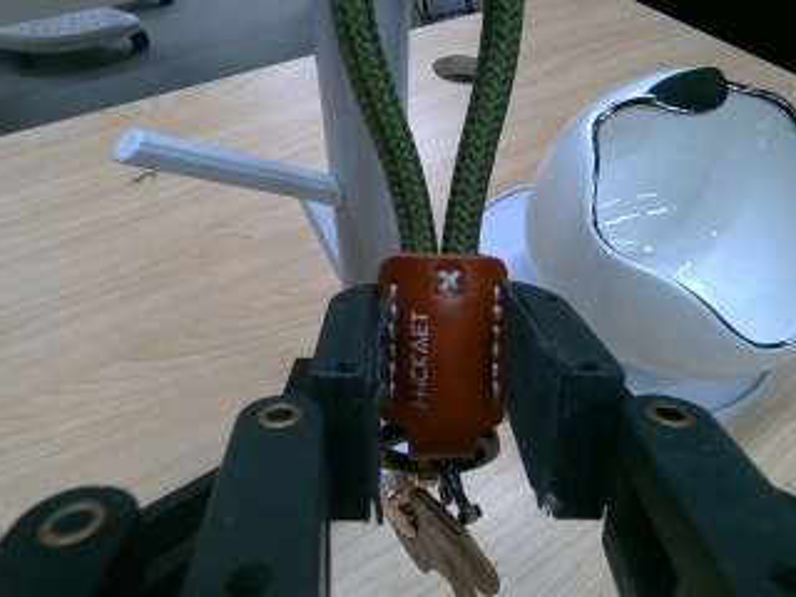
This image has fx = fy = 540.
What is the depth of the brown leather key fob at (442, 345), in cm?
9.3
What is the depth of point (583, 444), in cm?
7.6
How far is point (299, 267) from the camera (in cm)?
30.4
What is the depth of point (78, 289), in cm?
29.0
